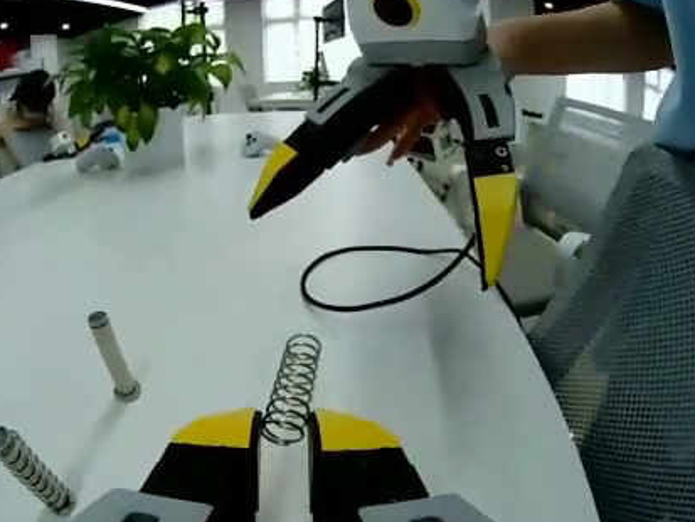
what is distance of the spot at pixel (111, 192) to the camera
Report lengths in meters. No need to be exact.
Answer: 0.51 meters.
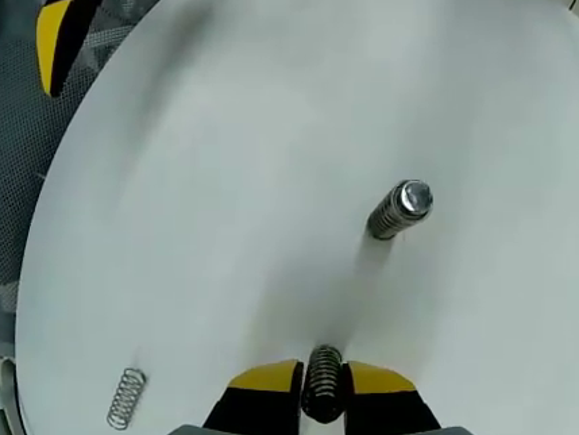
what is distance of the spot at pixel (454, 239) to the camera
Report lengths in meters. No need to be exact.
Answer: 0.14 meters.
